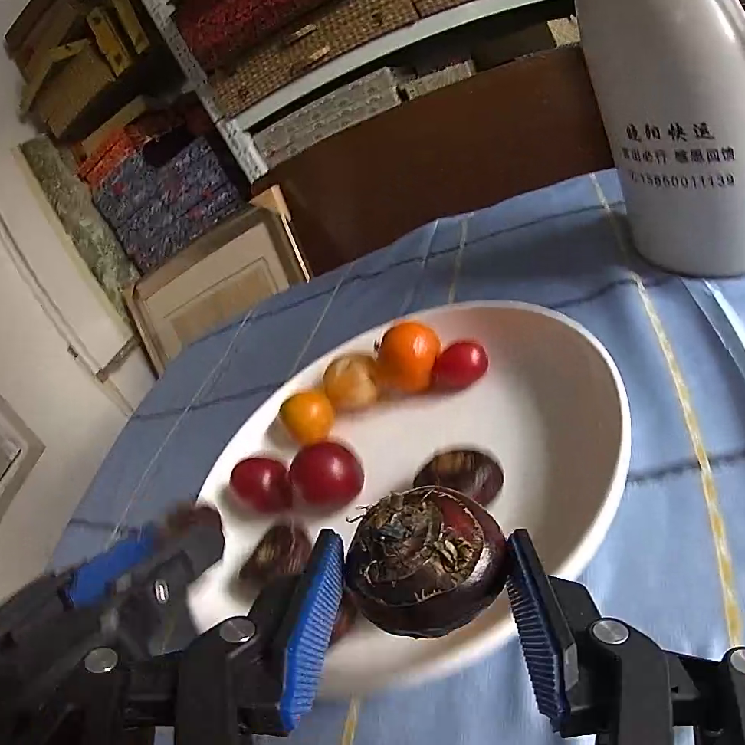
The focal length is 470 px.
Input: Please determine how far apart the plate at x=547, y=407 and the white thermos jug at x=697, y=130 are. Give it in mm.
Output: 200 millimeters
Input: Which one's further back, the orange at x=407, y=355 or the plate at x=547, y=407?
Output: The orange is the more distant one.
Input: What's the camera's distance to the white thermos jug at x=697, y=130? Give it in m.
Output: About 0.211 meters from the camera.
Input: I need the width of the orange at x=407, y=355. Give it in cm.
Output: It measures about 3.6 centimeters.
